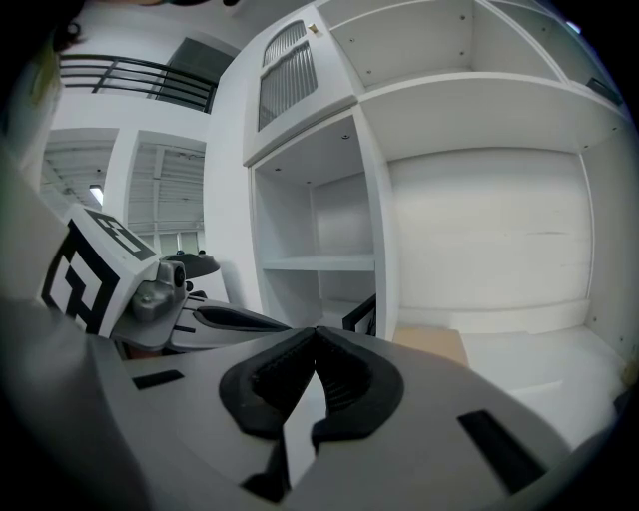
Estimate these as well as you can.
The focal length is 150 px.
**Find the depth of the spot at pixel [451, 242]. I need it in m. Number only.**
0.317

**Check which of the spot at pixel [200, 291] and the spot at pixel [440, 245] is farther from the camera.**
spot at pixel [200, 291]

**the spot at pixel [205, 178] or the spot at pixel [305, 279] nearer to camera**
spot at pixel [305, 279]

**what is distance of the spot at pixel [398, 178] to the camera
I need it in m. Number only.**
0.372

**how far is the spot at pixel [305, 279] from the spot at pixel [205, 178] in real life
I need it in m. Number only.**
1.628

**From the camera, how far is the spot at pixel [403, 309] (m)? Number only.**
0.401

